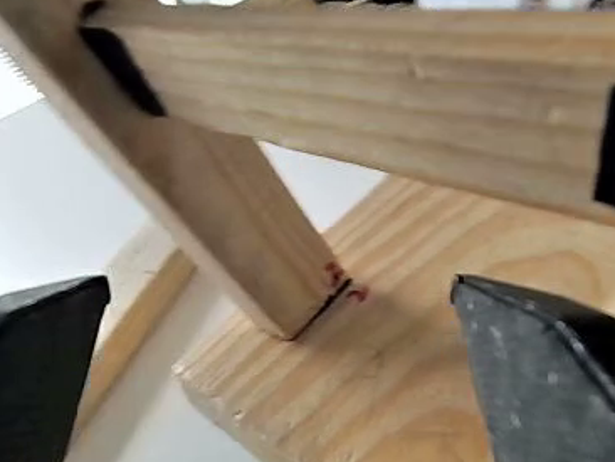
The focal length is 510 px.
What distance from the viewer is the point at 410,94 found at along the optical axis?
0.08 metres

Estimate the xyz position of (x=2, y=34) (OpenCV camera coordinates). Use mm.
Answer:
(-69, -45, 115)

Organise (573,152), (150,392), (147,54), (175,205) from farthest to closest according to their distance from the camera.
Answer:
(150,392) → (175,205) → (147,54) → (573,152)

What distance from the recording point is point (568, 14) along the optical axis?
68 millimetres

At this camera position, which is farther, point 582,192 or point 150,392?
point 150,392

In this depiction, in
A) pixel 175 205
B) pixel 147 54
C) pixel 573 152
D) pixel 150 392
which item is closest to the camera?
pixel 573 152

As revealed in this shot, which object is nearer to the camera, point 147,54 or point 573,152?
point 573,152

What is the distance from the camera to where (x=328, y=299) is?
0.20m

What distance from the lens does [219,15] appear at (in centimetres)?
9.4

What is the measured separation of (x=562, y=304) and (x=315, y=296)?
0.13 meters

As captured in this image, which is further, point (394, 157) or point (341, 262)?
point (341, 262)

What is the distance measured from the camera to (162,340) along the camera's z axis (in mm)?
231

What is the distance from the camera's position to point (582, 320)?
67 mm

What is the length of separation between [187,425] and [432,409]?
95 mm

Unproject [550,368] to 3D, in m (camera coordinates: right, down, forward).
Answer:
(0.031, 0.018, 0.067)

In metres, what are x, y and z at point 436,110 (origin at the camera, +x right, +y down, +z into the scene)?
(0.019, -0.017, 0.076)

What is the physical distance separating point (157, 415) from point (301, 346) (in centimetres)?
6.7

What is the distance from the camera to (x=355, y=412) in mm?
164

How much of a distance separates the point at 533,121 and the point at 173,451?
0.562 feet

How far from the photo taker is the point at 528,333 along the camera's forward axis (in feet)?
0.23

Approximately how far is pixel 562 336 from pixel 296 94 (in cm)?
5.6

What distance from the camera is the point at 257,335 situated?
0.654ft

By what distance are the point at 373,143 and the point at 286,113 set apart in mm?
18
